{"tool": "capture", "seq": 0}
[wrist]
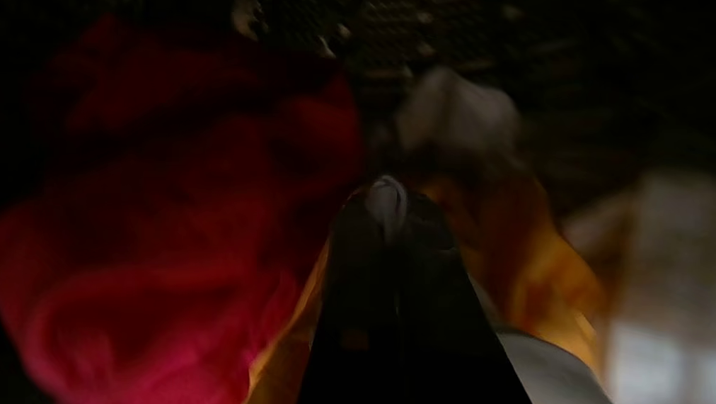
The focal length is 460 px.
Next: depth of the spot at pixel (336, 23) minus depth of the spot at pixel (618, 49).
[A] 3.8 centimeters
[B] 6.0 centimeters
B
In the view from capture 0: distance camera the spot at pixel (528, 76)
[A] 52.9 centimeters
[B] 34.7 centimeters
B
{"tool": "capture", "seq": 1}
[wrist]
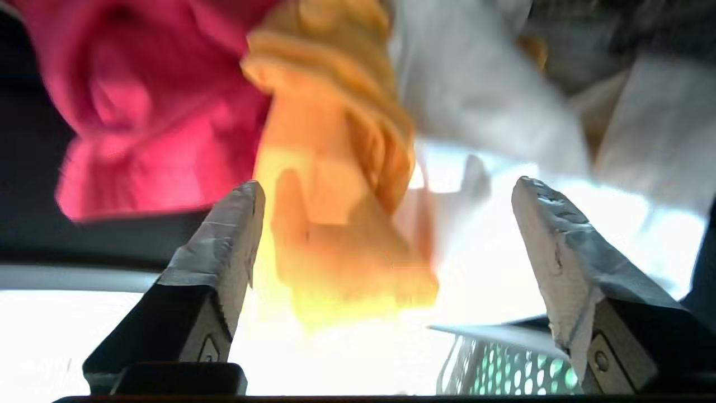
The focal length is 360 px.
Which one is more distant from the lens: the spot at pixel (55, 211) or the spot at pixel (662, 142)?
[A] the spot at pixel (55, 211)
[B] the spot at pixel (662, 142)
B
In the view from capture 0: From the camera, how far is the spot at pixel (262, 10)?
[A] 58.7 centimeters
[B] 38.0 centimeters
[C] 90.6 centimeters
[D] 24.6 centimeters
B
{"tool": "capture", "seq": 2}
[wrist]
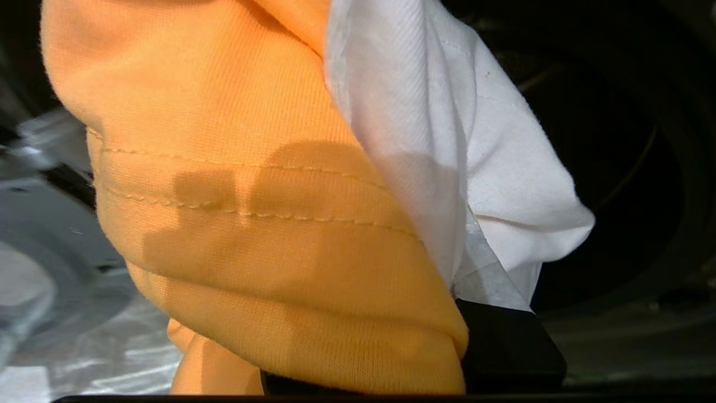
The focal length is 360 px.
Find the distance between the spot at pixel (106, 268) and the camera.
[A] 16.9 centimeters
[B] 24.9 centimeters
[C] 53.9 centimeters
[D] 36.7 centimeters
D
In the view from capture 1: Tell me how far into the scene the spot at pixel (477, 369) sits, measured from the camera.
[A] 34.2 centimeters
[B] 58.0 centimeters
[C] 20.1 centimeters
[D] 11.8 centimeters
B
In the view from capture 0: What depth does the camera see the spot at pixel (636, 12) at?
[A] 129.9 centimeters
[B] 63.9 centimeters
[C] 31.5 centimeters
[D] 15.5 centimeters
C
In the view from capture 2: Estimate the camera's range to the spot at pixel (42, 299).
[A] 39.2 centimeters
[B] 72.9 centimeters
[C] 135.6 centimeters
A
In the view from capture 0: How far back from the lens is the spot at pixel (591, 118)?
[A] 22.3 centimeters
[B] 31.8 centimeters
B
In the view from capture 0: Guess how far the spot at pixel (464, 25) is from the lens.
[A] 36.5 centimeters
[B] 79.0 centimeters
A
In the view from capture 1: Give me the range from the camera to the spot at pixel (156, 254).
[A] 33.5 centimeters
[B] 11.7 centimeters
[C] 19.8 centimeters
C
